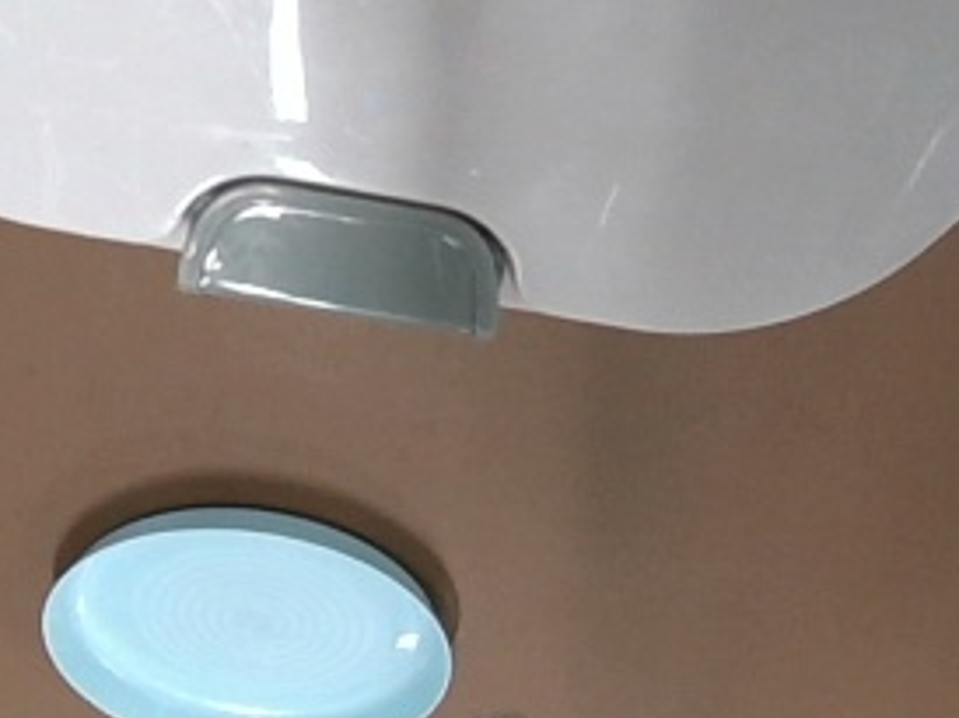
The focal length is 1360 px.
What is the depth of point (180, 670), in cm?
65.6
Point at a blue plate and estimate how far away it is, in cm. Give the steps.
Position in the image: (246, 632)
Edges: (47, 633), (442, 633)
Size in pixels = 442 - 47 = 395 px
Real size ≈ 17.9 cm
Distance = focal length * real size / size in pixels = 1360 * 17.9 / 395 = 61.6 cm
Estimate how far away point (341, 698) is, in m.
0.67
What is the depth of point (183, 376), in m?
0.51
